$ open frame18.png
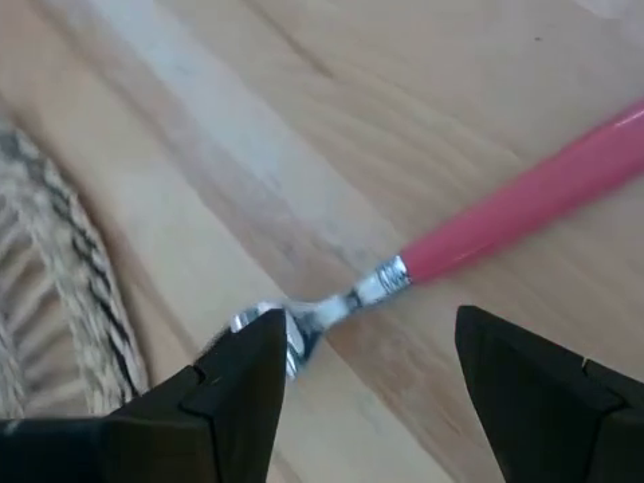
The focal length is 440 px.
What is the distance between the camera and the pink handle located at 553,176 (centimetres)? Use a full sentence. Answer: The depth at the pink handle located at 553,176 is 13 cm.
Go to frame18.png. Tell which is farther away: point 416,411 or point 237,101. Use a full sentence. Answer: Between point 237,101 and point 416,411, the one that lies farther from the camera is point 237,101.
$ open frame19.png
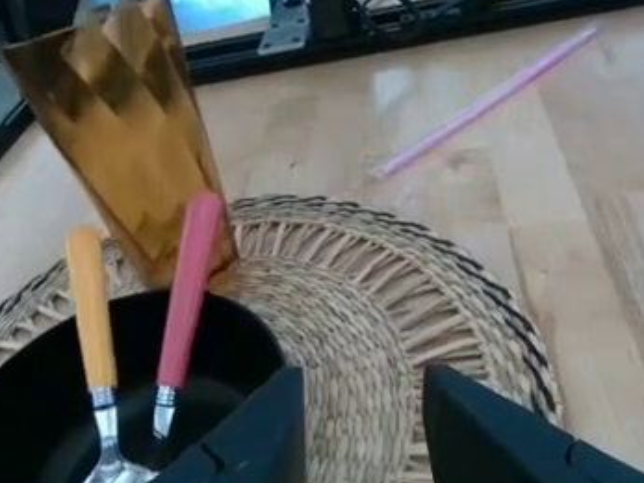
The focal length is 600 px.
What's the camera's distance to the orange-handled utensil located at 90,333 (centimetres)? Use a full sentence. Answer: Relative to the camera, the orange-handled utensil located at 90,333 sits at a depth of 28 cm.
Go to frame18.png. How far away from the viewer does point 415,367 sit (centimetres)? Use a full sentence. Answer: Point 415,367 sits 14 cm from the camera.
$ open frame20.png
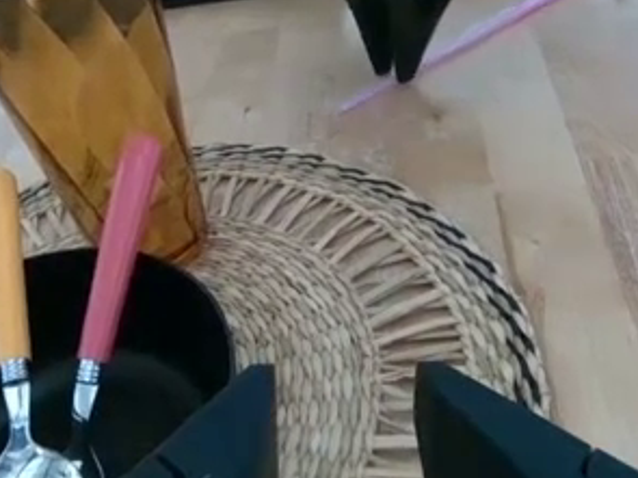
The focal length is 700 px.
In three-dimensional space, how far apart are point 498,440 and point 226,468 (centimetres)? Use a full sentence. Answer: Point 498,440 and point 226,468 are 3 cm apart.
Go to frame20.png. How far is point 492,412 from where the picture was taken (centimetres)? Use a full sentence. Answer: The distance from the camera to point 492,412 is 9 cm.
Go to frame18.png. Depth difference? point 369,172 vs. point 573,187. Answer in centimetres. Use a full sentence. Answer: Measured from the camera, point 369,172 sits behind point 573,187 by 3 cm.
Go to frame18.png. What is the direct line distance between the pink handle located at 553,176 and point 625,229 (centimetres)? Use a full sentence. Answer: The distance separating the pink handle located at 553,176 and point 625,229 is roughly 3 cm.
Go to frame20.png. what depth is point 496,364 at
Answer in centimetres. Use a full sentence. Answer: Point 496,364 is at a depth of 30 cm.
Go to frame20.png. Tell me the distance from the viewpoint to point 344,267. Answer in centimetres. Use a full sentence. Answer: The camera sees point 344,267 at a depth of 35 cm.
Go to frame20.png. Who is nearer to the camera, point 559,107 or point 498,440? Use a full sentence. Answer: Checking point 559,107 against point 498,440, the one with less depth is point 498,440.
